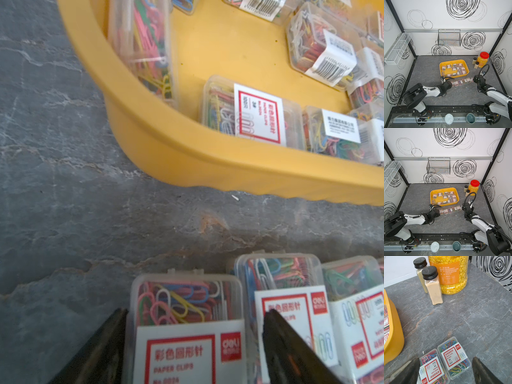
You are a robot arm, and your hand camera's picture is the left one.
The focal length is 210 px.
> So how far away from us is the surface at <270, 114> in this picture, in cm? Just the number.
13.5
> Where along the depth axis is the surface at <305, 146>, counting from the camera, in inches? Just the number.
5.7
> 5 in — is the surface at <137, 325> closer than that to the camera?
yes
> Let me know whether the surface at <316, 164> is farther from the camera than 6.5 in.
no
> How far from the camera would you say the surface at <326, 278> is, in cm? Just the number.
12.5
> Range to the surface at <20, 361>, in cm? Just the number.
8.8
